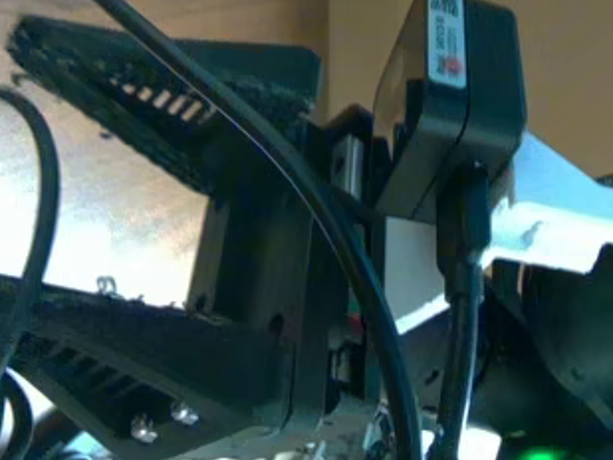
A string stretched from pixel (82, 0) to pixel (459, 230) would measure 0.453m.
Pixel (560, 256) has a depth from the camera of 0.147m.
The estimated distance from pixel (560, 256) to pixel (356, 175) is 0.068m.
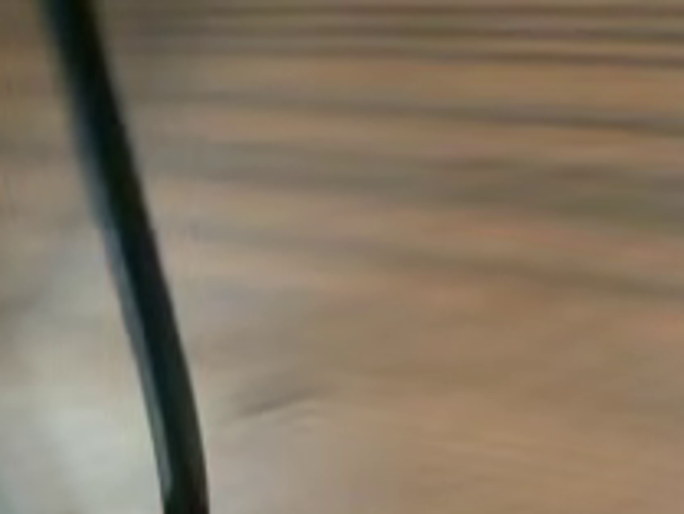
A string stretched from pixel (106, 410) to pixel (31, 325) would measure 0.020m.
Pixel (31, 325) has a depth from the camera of 0.183m.
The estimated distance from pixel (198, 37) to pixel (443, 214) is 0.040m.
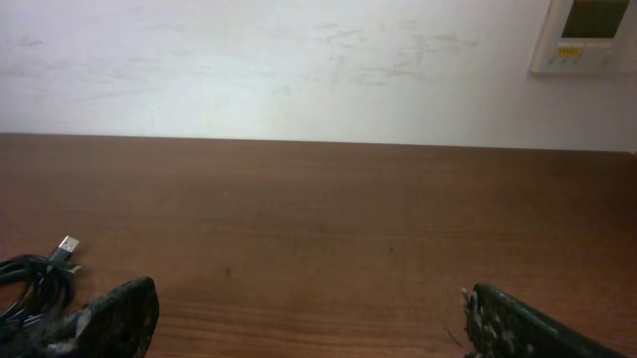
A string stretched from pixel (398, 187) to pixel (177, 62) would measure 0.437m.
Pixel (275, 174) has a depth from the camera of 0.510m.
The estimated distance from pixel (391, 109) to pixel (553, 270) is 0.356m.
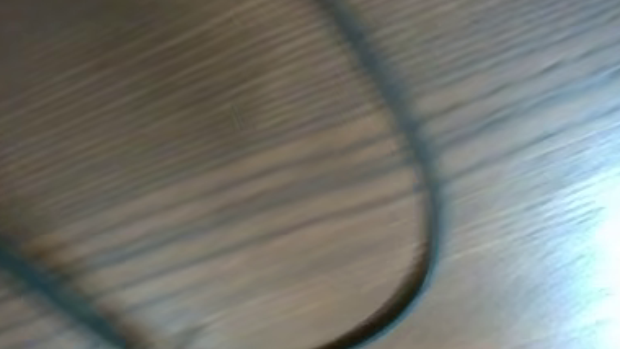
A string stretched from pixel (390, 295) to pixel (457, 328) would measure 0.027m.
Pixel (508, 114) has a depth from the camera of 0.149m.
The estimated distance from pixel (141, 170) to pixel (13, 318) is 0.074m.
